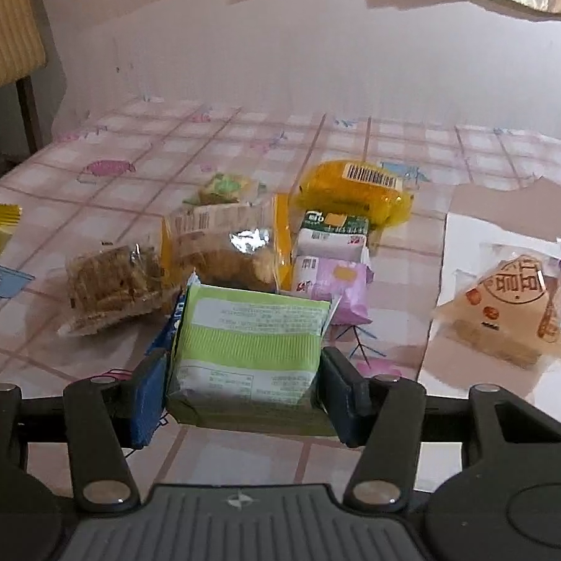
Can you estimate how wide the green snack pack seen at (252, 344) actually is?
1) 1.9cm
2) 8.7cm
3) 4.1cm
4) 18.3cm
3
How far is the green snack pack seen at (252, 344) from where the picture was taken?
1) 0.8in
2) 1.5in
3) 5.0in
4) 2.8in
3
